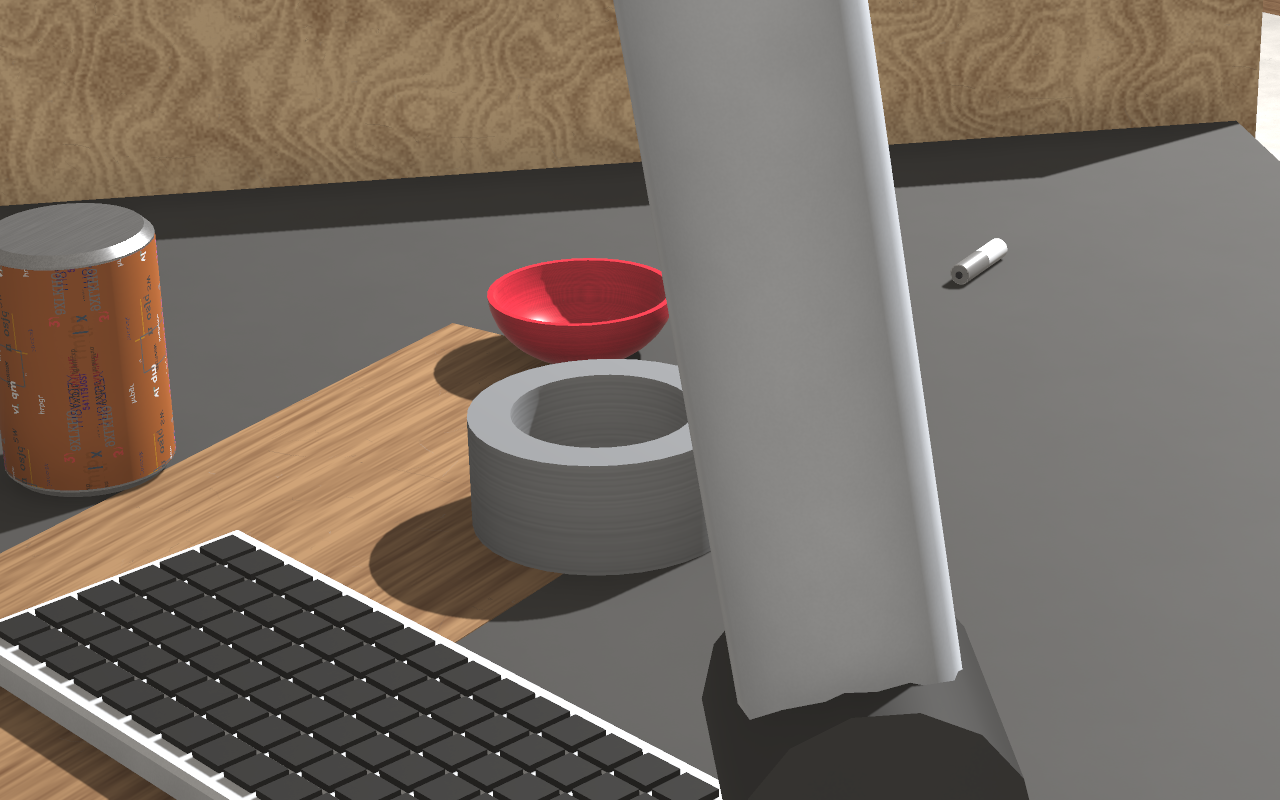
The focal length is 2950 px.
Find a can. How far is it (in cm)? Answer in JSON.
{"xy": [82, 351], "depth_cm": 123.4}
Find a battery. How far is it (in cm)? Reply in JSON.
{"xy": [978, 261], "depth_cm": 147.4}
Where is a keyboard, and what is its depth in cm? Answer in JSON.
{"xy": [306, 693], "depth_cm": 106.1}
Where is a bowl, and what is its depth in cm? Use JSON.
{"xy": [580, 302], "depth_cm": 142.6}
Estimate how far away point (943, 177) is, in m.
1.62
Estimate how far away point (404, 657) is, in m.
1.09
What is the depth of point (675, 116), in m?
0.68
